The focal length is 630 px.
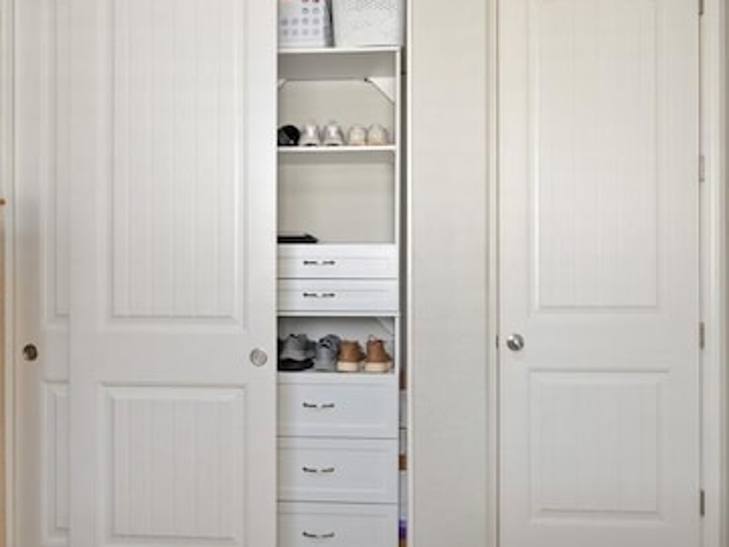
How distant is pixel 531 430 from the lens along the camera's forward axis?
244 cm

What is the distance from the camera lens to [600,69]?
2.40m

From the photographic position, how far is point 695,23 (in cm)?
239

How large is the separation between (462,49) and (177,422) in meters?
1.57

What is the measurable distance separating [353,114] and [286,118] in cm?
28

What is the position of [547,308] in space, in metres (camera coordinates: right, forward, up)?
(0.69, 2.42, -0.13)

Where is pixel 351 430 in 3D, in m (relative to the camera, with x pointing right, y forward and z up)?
(-0.05, 2.40, -0.59)

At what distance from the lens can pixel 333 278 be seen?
7.71 feet

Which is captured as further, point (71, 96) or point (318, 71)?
point (318, 71)

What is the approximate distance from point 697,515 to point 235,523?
66.5 inches

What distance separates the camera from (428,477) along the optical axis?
210cm

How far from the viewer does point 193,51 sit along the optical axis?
6.95 ft

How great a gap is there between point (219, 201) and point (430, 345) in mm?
856

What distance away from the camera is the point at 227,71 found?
2111 mm

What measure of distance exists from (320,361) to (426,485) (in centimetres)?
64

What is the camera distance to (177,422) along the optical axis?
2.14m

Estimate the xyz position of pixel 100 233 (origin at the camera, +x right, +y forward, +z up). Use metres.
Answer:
(-0.91, 2.12, 0.14)

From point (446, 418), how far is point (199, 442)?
841mm

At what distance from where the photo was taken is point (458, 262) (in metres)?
2.09

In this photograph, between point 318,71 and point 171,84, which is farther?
point 318,71
